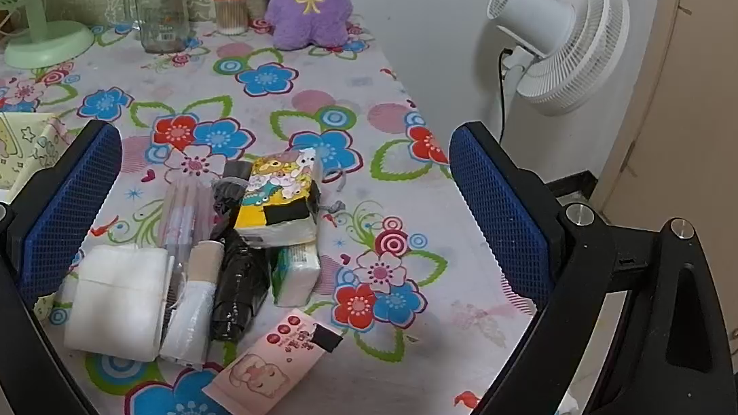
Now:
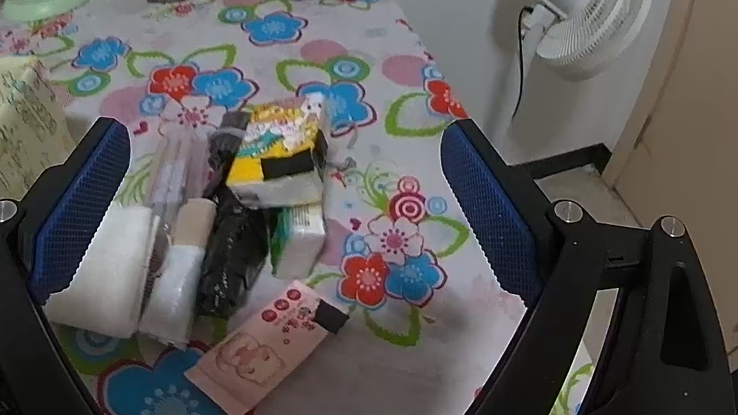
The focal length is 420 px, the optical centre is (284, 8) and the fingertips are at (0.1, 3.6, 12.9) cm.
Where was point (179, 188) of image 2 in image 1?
[189, 231]
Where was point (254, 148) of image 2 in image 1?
[257, 197]
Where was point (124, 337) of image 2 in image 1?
[147, 361]
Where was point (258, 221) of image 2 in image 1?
[260, 258]
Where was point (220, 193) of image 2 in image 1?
[227, 235]
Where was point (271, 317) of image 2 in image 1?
[275, 339]
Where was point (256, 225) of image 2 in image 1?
[259, 261]
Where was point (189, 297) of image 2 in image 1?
[204, 324]
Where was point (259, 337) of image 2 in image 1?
[265, 357]
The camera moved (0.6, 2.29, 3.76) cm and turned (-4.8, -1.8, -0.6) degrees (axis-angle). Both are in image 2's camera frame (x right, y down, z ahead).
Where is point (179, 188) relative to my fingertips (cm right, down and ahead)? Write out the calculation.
Match in image 1: (189, 231)
Lens distortion: too large to triangulate
Depth by eye ≈ 26.7 cm
Right of the camera ≈ -7.3 cm
Down from the camera ≈ 12.6 cm
From the fingertips = (right, down, depth) - fingertips = (-7.3, 12.6, 26.7) - (0.1, 3.6, 12.9) = (-7.4, 9.0, 13.8) cm
Between the fingers? no
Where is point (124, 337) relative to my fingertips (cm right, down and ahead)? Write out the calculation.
Match in image 1: (147, 361)
Lens distortion: noticeable, but triangulation still works here
Corrected for the turn = (147, 361) rotated by (4.8, 1.8, 0.6) degrees = (166, 301)
Disparity in x = 166 - 124 = 42 px
Pixels from centre = 166 - 284 = -118 px
Depth = (focal length * move right - pixels from centre * move ahead) / disparity = (420 * 0.6 - (-118) * 3.76) / 42 = (252 - (-443.68)) / 42 = 695.68 / 42 = 16.6 cm
Right of the camera ≈ -8.9 cm
Down from the camera ≈ 18.3 cm
From the fingertips = (right, down, depth) - fingertips = (-8.9, 18.3, 16.6) - (0.1, 3.6, 12.9) = (-9.0, 14.7, 3.7) cm
Between the fingers? no
